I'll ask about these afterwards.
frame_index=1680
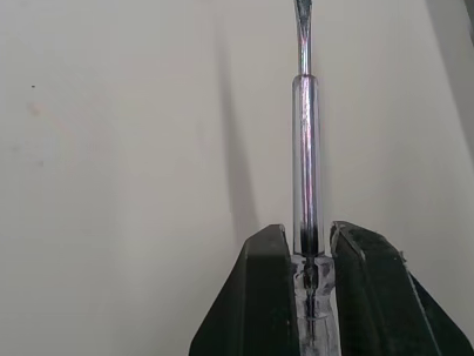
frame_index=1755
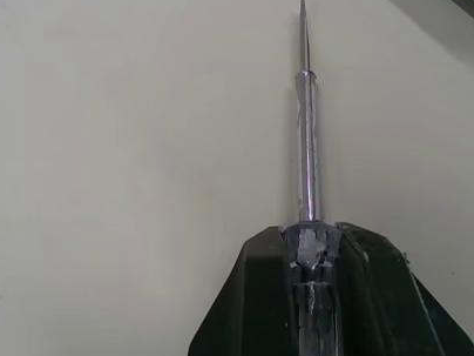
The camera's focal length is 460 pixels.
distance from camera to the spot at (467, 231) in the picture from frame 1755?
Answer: The camera is 9.8 cm from the spot at (467, 231) in the picture from frame 1755.
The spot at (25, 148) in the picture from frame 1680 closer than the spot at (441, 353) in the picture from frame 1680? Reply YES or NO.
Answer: NO
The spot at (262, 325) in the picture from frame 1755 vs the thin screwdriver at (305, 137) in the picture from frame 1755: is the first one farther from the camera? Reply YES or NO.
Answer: NO
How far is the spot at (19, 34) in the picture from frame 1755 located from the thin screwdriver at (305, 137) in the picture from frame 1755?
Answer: My estimate is 7.6 cm.
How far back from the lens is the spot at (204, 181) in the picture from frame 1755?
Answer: Around 10.5 cm.
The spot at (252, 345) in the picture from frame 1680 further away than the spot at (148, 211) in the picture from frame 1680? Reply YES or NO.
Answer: NO
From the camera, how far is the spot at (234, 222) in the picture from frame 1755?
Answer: Depth: 10.2 cm.
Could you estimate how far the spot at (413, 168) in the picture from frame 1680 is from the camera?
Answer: It's about 12.7 cm away.
